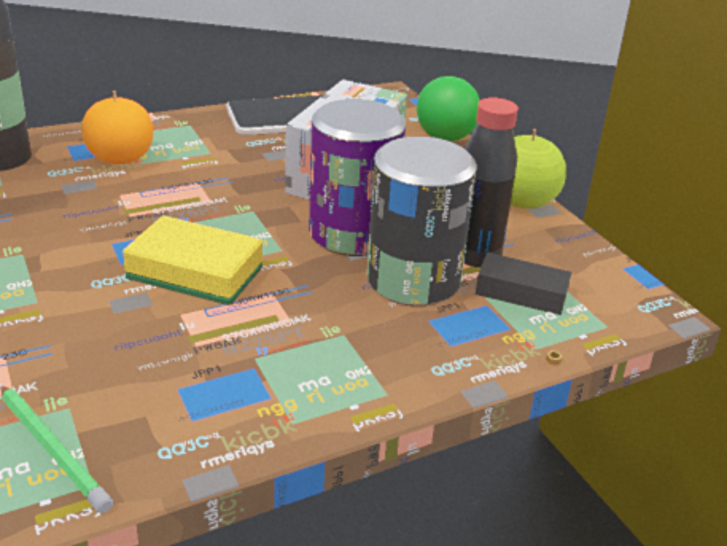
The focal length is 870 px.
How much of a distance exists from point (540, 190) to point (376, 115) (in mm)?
172

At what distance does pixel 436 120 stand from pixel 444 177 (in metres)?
0.279

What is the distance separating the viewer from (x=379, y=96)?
0.816 metres

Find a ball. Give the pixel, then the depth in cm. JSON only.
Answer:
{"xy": [447, 109], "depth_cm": 85.6}

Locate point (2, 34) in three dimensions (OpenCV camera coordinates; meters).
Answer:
(-0.304, -0.201, 0.741)

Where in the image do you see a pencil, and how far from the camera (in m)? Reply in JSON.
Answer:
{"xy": [58, 451], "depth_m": 0.511}

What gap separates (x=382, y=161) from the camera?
0.614 meters

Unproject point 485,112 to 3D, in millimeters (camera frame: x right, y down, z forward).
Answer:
(91, -120, 641)

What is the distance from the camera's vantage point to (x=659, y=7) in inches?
43.16

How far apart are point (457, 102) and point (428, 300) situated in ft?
0.926

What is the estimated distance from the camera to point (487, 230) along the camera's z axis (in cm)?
68.7

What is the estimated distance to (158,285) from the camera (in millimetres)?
660

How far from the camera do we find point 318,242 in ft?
2.342

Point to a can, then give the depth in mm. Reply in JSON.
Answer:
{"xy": [347, 171], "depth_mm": 664}

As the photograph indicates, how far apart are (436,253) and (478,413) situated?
122 mm

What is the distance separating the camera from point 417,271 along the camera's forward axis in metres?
0.635

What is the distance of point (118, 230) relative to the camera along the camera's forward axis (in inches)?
28.56
